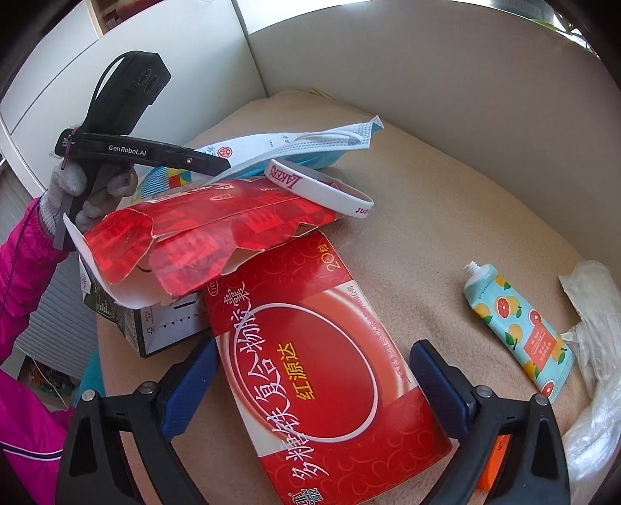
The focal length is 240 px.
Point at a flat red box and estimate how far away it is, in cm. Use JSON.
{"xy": [322, 369], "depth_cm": 9.3}
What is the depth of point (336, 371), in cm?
9.3
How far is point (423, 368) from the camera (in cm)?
9.2
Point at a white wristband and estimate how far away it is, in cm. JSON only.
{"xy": [318, 187], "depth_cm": 12.3}
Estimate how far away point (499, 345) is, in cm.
10.2
